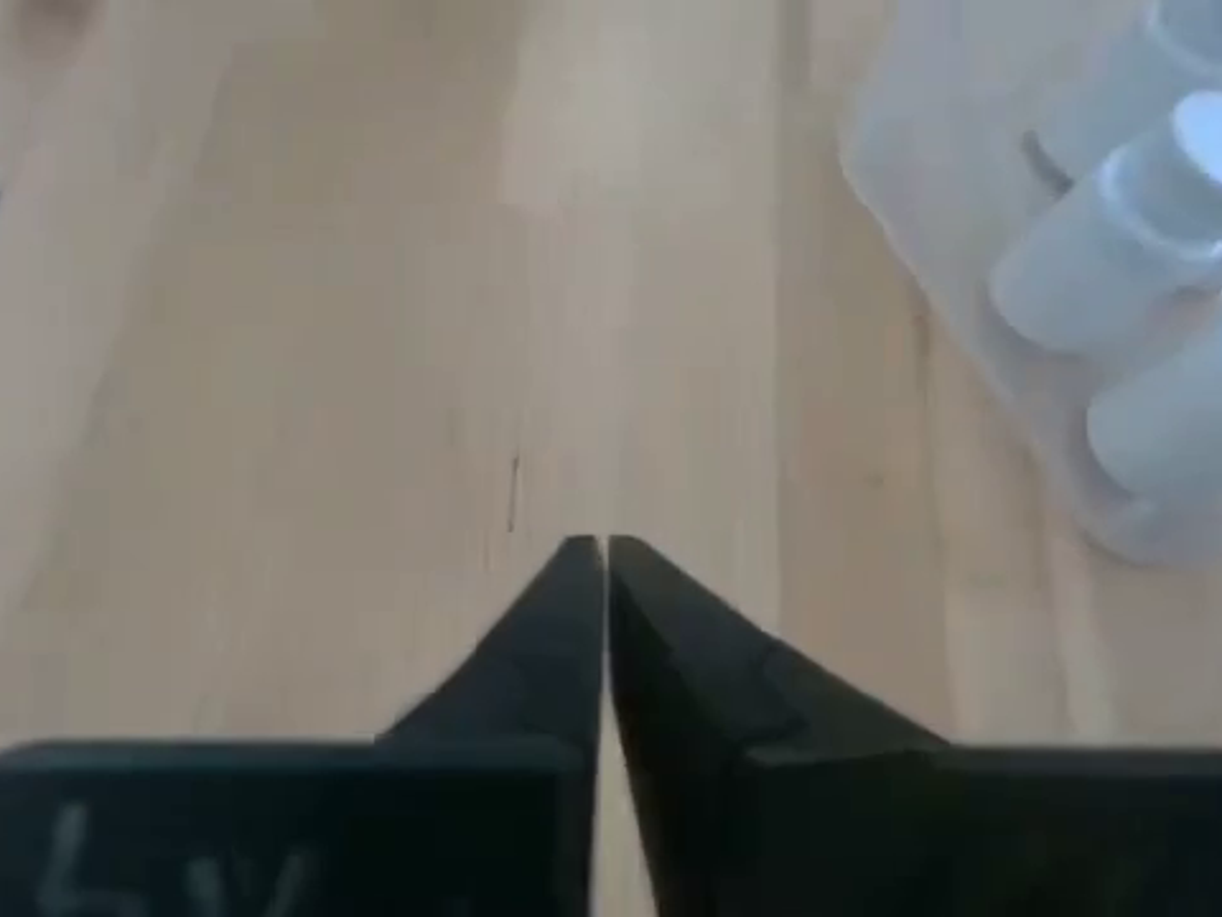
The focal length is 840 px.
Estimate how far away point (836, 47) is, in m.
0.320
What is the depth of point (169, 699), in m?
0.194
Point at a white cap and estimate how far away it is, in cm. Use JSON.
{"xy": [1215, 166], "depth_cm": 20.7}
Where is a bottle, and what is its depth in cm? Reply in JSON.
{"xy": [1154, 217], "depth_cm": 21.9}
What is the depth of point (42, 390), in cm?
22.1
